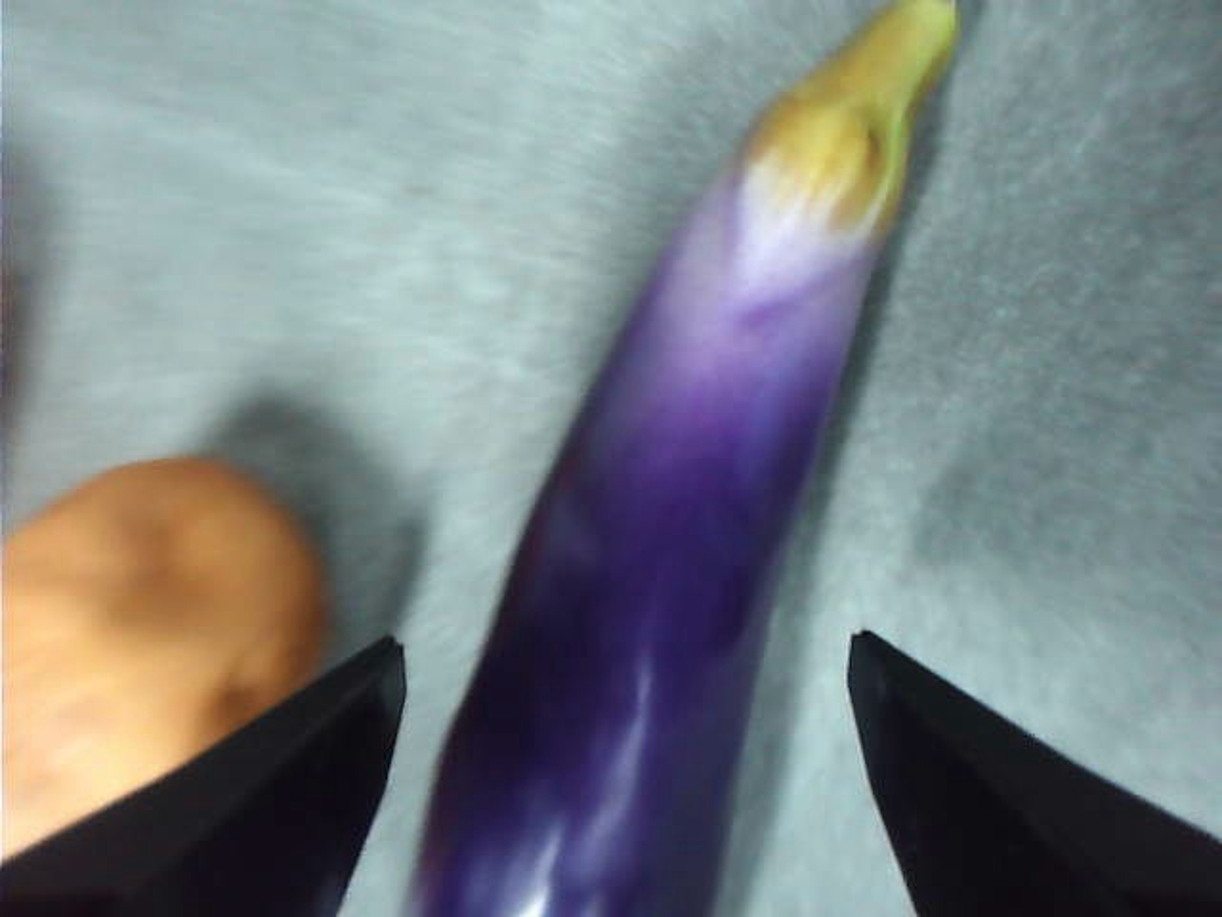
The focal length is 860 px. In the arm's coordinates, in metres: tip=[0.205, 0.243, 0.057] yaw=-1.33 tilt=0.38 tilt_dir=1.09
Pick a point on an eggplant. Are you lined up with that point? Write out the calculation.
Eggplant: pixel (669, 554)
Where the gripper would land: (633, 662)
Error right in the picture ≈ 0.008 m
Error up in the picture ≈ 0.020 m
Picture right, in the arm's axes = (cos(yaw), sin(yaw)) = (cos(-1.33), sin(-1.33)) = (0.238, -0.971)
Picture up, in the arm's axes = (-sin(yaw), cos(yaw)) = (0.971, 0.238)
Move = error right × picture right + error up × picture up = 0.008 × (0.238, -0.971) + 0.020 × (0.971, 0.238) = (0.021, -0.003) m
Target = tip + move = (0.205, 0.243) + (0.021, -0.003) = (0.226, 0.240) m
Length of the move = √(0.021² + (-0.003)²) = 0.021 m
Lined up (within 0.02 m)? 0.021 ≥ 0.02, so no
